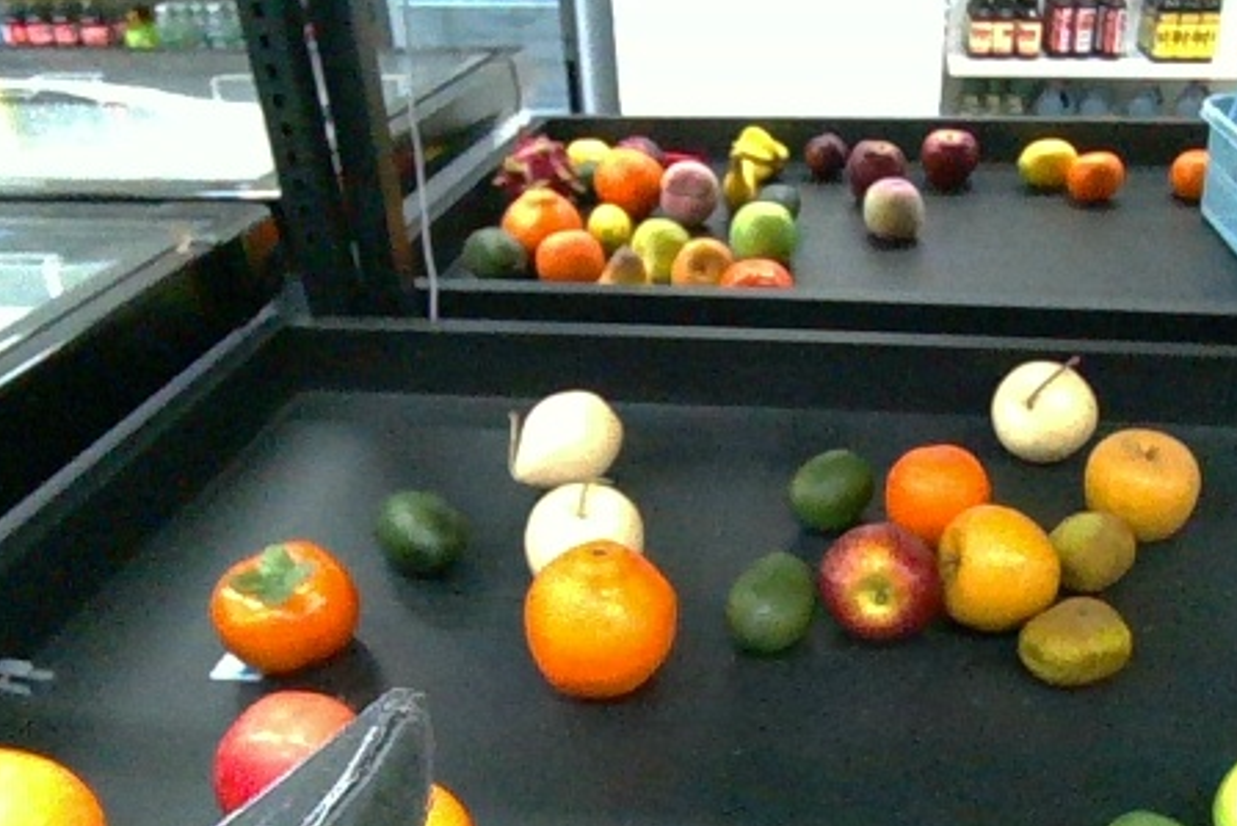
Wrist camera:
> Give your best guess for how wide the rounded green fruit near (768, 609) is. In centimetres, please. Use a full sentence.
The physical width of the rounded green fruit near (768, 609) comes out to 5.8 cm.
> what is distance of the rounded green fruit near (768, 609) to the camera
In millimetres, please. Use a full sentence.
Measured from the camera, the rounded green fruit near (768, 609) is 736 mm away.
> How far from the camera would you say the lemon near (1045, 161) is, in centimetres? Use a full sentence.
The distance from the camera to the lemon near (1045, 161) is 170.7 cm.
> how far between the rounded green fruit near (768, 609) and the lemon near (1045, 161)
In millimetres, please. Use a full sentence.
The distance of the rounded green fruit near (768, 609) from the lemon near (1045, 161) is about 1209 mm.
